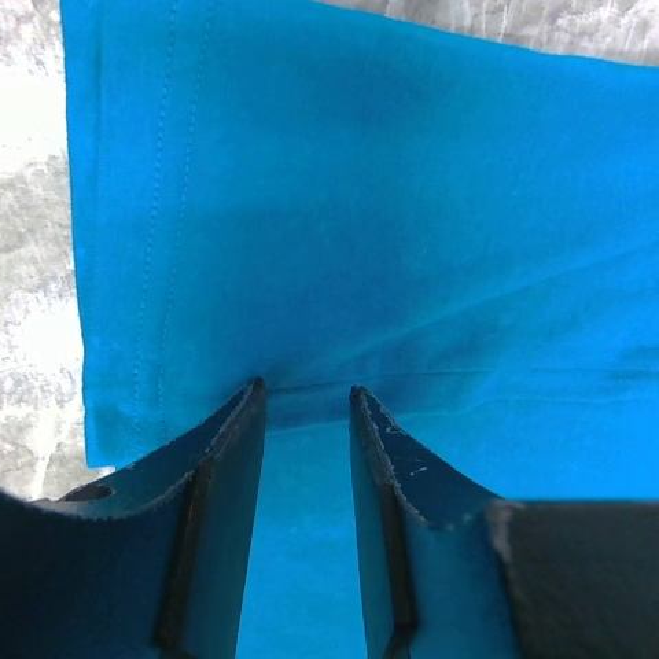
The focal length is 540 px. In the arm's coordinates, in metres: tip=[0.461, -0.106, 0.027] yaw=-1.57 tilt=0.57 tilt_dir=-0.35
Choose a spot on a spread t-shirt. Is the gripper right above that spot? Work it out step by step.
Spread t-shirt: at (440, 206)
Spot straight below the gripper: (300, 381)
Gap right in the picture ≈ 0.037 m
Gap up in the picture ≈ 0.051 m
Picture right, in the arm's axes = (cos(yaw), sin(yaw)) = (cos(-1.57), sin(-1.57)) = (0.001, -1.000)
Picture up, in the arm's axes = (-sin(yaw), cos(yaw)) = (1.000, 0.001)
Move = gap right * picture right + gap up * picture up = 0.037 * (0.001, -1.000) + 0.051 * (1.000, 0.001) = (0.051, -0.037) m
Goal = tip + move = (0.461, -0.106) + (0.051, -0.037) = (0.512, -0.143) m
Distance to move = sqrt(0.051^2 + (-0.037)^2) = 0.063 m
Lined up (within 0.02 m)? 0.063 >= 0.02, so no
